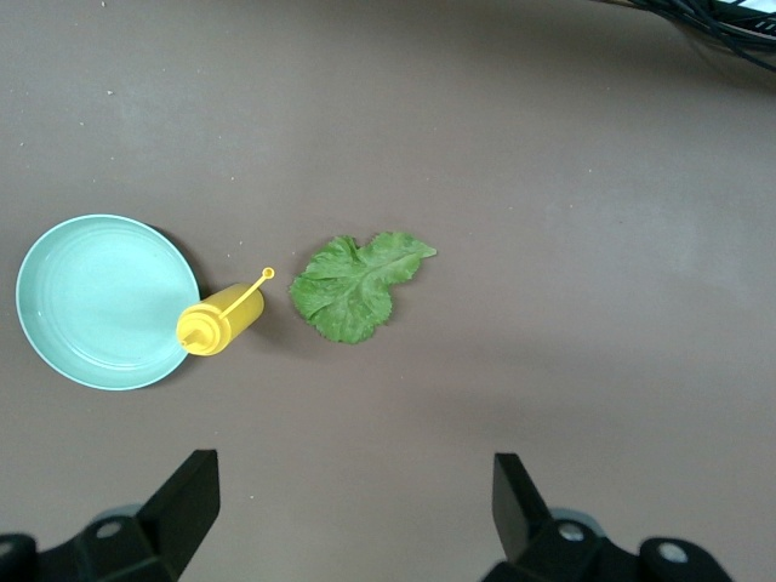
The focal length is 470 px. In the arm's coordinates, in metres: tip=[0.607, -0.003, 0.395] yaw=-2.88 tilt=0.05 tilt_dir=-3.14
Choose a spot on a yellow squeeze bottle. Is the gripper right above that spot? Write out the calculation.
Yellow squeeze bottle: at (209, 324)
Going straight down, the gripper lands at: (362, 302)
Gap right in the picture ≈ -0.130 m
Gap up in the picture ≈ 0.005 m (measured in the arm's xy plane; from this camera angle, the point appears below the landing spot)
Picture right, in the arm's axes = (cos(yaw), sin(yaw)) = (cos(-2.88), sin(-2.88)) = (-0.966, -0.259)
Picture up, in the arm's axes = (-sin(yaw), cos(yaw)) = (0.259, -0.966)
Move = gap right × picture right + gap up × picture up = -0.130 × (-0.966, -0.259) + 0.005 × (0.259, -0.966) = (0.127, 0.029) m
Target = tip + move = (0.607, -0.003) + (0.127, 0.029) = (0.734, 0.026) m
Distance to move = √(0.127² + 0.029²) = 0.130 m
Lined up (within 0.02 m)? 0.130 ≥ 0.02, so no
